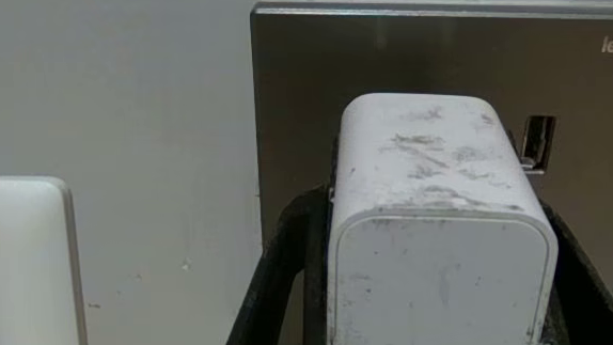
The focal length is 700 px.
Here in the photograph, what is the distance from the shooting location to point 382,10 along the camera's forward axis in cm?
14.2

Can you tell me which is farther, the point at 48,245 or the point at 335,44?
the point at 335,44

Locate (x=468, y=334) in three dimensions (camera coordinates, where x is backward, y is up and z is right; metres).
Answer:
(-0.097, -0.023, 0.023)

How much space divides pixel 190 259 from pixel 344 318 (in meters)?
0.088

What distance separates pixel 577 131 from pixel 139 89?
0.321 ft

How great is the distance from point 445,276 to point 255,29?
0.072 metres

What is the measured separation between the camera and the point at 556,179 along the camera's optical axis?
0.155 meters

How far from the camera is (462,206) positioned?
0.302 ft

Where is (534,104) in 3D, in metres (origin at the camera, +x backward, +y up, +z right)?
(-0.148, 0.015, 0.049)

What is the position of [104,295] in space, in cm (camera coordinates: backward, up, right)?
(-18.2, -3.2, -5.3)

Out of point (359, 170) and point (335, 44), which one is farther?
point (335, 44)

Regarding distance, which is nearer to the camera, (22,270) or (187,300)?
(22,270)

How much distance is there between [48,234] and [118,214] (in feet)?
0.200

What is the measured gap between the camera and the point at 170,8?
0.153 m

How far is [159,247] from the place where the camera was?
6.94 inches

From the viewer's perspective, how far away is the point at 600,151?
15.3cm

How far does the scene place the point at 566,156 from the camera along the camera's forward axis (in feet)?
0.503

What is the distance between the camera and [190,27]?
155 mm

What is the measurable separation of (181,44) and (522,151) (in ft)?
0.258

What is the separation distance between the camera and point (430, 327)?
0.097 meters
